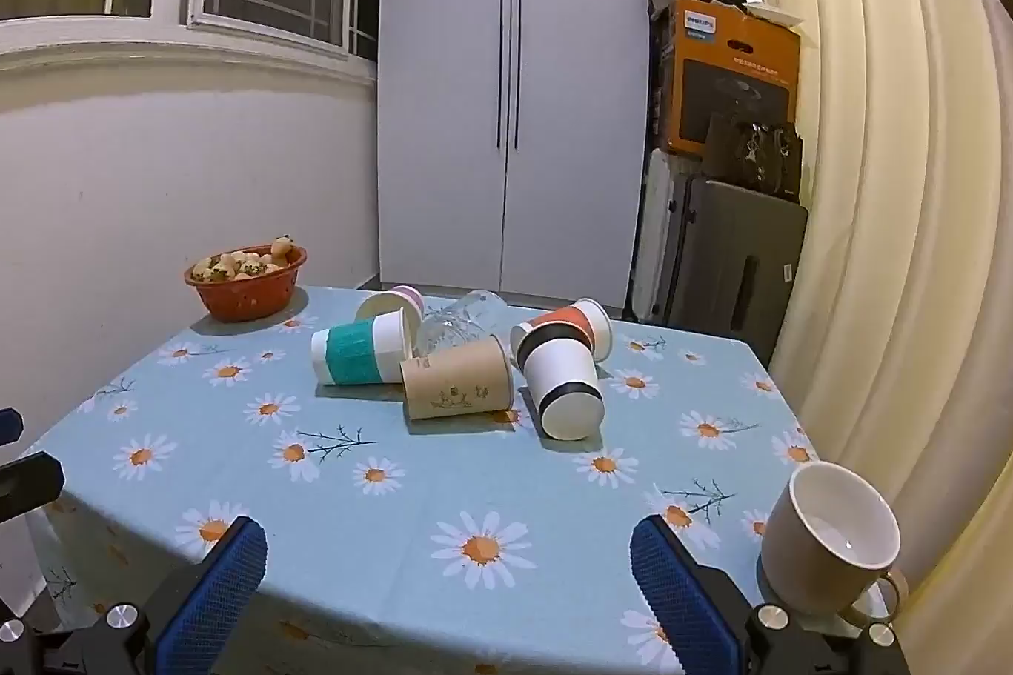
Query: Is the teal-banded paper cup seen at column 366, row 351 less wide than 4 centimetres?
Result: No.
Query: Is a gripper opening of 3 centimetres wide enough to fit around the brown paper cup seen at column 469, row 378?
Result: No.
